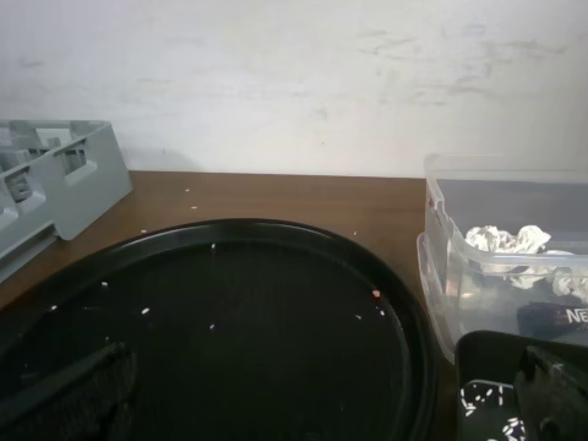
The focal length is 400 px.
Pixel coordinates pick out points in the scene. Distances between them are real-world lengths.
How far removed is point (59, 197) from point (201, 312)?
0.25 m

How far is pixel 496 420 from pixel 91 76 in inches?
27.13

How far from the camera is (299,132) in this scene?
0.62 m

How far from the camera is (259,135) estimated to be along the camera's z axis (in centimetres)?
63.2

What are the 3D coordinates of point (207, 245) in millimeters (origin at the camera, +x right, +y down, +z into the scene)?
(-98, 29, 465)

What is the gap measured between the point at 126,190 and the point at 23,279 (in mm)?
211

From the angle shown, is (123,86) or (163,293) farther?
(123,86)

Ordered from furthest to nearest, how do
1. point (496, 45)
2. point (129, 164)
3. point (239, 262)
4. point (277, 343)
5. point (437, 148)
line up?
point (129, 164), point (437, 148), point (496, 45), point (239, 262), point (277, 343)

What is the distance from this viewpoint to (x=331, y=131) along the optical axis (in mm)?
608

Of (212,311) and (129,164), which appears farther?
(129,164)

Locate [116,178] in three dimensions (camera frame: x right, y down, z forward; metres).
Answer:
(-0.252, -0.061, 0.588)

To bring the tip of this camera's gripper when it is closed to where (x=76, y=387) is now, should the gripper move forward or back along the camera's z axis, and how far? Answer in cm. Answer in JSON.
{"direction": "back", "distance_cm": 1.8}

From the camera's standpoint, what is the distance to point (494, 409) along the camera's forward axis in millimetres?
257

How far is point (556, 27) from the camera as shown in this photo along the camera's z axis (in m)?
0.49

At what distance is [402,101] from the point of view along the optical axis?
0.57 meters

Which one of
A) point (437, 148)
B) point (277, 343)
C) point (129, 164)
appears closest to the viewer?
point (277, 343)

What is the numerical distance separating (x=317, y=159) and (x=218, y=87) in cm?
18.6

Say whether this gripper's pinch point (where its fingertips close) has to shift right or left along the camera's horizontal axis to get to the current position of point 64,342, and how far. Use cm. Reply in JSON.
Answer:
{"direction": "left", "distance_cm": 19.9}

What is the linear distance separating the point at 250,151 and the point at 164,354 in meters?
0.39

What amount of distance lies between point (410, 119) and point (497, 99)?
0.12 m

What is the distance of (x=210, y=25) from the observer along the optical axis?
1.871 feet

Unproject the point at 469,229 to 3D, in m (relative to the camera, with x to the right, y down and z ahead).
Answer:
(0.198, 0.010, 0.433)

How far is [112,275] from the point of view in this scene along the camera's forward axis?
0.43 m

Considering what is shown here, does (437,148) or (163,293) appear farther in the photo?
(437,148)

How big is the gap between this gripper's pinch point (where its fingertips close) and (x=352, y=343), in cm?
23.6

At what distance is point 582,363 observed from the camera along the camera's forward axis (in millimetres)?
255

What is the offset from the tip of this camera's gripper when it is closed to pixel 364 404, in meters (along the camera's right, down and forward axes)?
(0.041, 0.092, 0.174)
